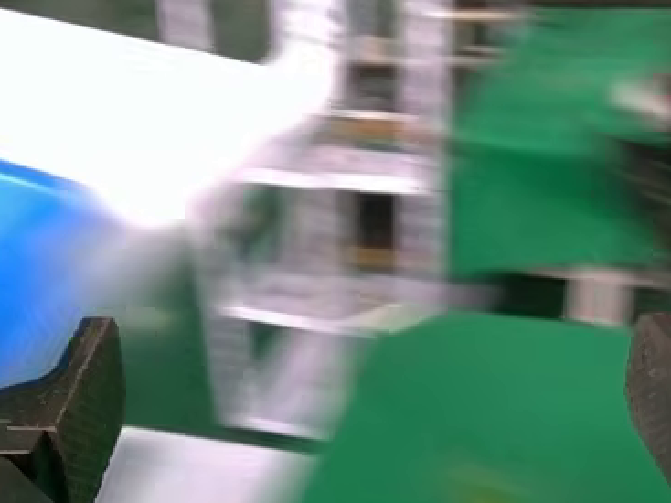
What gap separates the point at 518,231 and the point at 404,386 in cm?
75.7

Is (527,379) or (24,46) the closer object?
(24,46)

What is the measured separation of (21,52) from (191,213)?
0.255m

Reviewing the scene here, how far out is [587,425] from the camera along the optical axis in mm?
677

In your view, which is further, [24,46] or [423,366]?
[423,366]

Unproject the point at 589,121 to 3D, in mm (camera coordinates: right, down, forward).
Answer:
(455, -232, 1450)

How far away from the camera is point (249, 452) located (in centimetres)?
83.8

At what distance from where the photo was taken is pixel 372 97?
1815 millimetres

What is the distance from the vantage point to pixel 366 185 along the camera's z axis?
5.159ft

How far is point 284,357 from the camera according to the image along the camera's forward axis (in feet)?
7.157

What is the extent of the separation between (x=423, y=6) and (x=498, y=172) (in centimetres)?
30.9

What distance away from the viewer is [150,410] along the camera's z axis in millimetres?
2093

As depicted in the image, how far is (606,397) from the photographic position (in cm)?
70.9

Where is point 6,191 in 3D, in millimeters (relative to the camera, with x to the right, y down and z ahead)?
(-158, -29, 379)

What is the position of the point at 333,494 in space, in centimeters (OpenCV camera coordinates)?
(-0.2, 19.1, 61.6)

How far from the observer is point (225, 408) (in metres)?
2.039

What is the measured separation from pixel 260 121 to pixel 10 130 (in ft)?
0.600

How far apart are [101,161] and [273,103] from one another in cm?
14.1

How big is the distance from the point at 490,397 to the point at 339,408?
13.7 cm

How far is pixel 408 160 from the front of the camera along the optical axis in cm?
161.9
